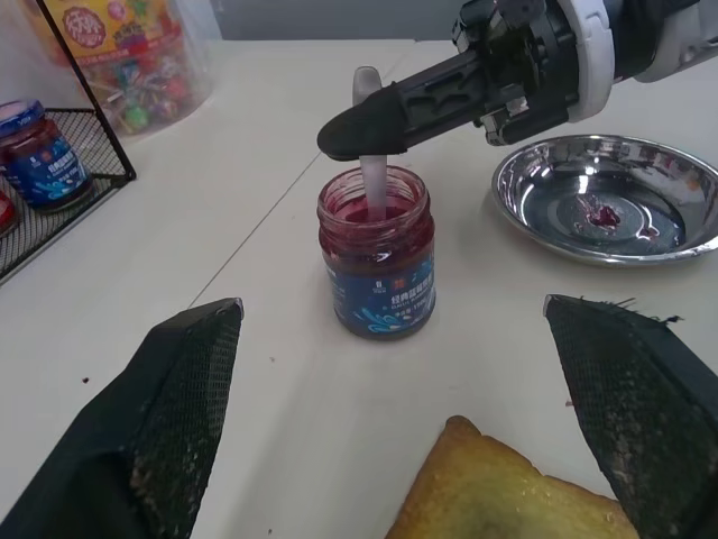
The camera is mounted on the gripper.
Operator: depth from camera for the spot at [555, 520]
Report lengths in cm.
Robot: Roughly 15.5 centimetres.
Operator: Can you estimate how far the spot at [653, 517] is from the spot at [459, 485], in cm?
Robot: It's about 11.1 centimetres.
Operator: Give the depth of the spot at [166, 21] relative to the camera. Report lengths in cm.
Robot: 52.2 centimetres from the camera.
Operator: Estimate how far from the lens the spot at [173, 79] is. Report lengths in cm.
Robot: Estimated at 54.8 centimetres.
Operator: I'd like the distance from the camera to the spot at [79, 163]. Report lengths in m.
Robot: 0.437 metres or so.
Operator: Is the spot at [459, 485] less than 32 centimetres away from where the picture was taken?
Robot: Yes.
